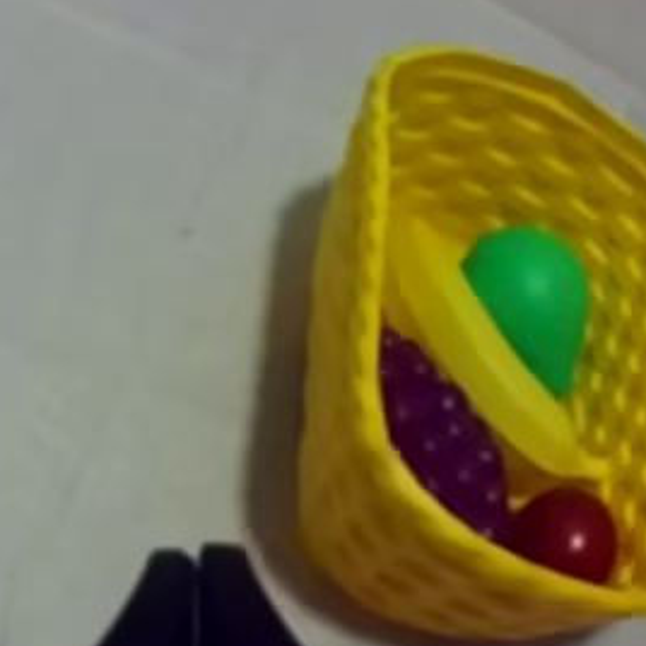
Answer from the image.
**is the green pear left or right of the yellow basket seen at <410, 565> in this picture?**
right

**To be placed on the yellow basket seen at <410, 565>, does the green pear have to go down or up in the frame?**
down

